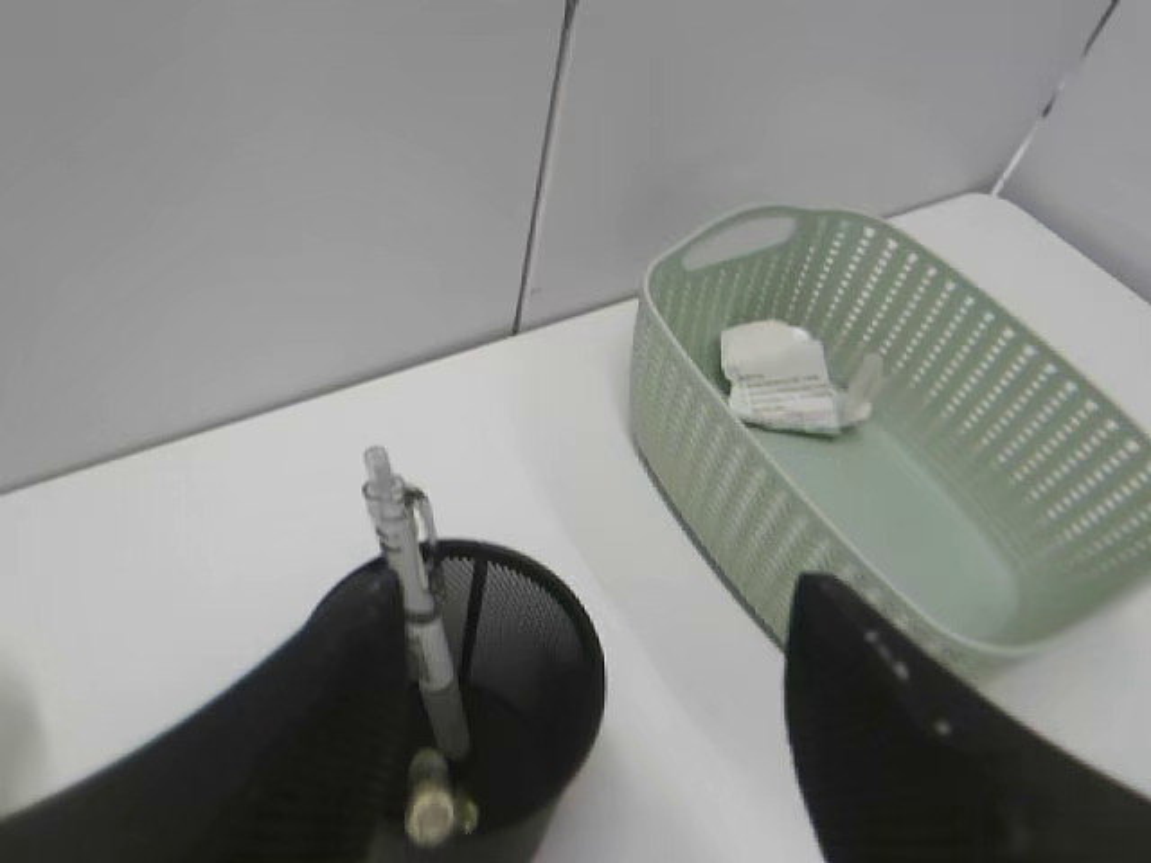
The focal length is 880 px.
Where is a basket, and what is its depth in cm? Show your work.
Location: (981, 511)
Opposite edges: (739, 595), (1001, 307)
Size in pixels = √((1001 - 739)² + (595 - 307)²) = 389 px
Actual size ≈ 16.7 cm
Depth = focal length · actual size / size in pixels = 880 · 16.7 / 389 = 37.8 cm
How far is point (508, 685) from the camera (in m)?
0.30
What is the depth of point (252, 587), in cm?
33.7
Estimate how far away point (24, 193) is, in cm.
26.7
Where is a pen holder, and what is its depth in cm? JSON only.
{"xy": [522, 637], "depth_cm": 28.3}
